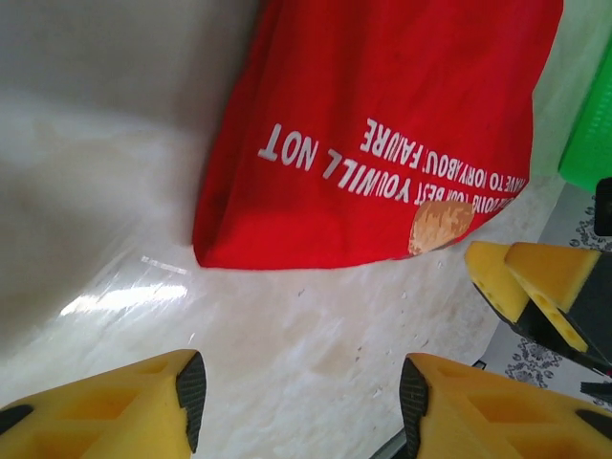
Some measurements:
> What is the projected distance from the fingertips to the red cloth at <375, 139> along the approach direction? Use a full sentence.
Counting only the direction the gripper points, the red cloth at <375, 139> is ahead of the jaw tips by 5.3 centimeters.
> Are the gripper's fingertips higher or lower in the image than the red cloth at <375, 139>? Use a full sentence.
In the image, the gripper's fingertips appear lower than the red cloth at <375, 139>.
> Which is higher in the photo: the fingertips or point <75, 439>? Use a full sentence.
The fingertips are higher in the photo.
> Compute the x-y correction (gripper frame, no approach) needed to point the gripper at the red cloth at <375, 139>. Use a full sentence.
Aligning the claw with the red cloth at <375, 139> in the gripper frame takes 2.3 centimeters right and 4.6 centimeters up.
